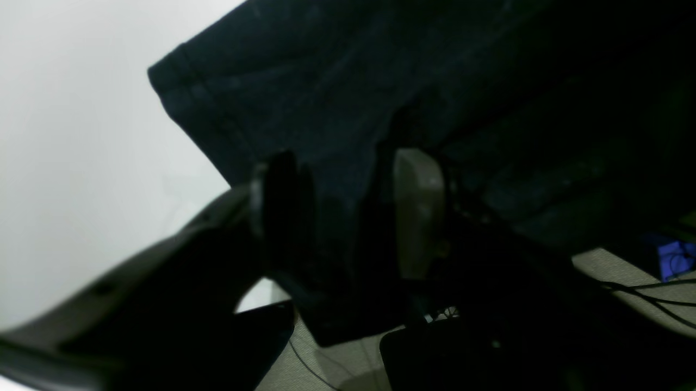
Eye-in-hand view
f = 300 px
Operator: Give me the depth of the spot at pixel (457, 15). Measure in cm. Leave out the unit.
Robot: 15.0
